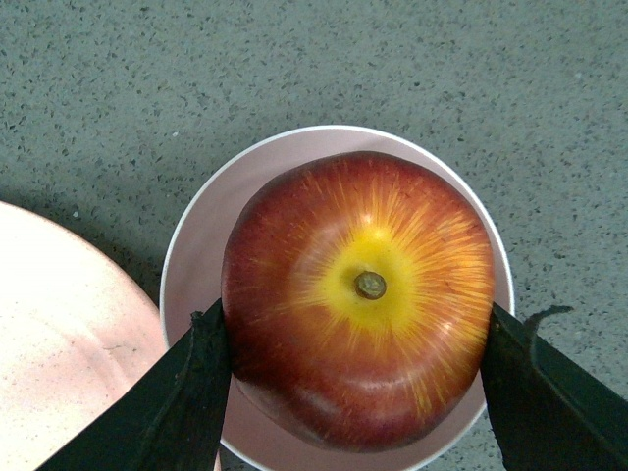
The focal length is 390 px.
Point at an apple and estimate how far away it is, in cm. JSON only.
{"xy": [358, 282], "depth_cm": 8.4}
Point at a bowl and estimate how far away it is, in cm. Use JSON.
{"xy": [190, 280], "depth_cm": 13.2}
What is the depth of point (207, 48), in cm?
19.2
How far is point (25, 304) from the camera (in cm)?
15.0
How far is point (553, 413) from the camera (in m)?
0.069
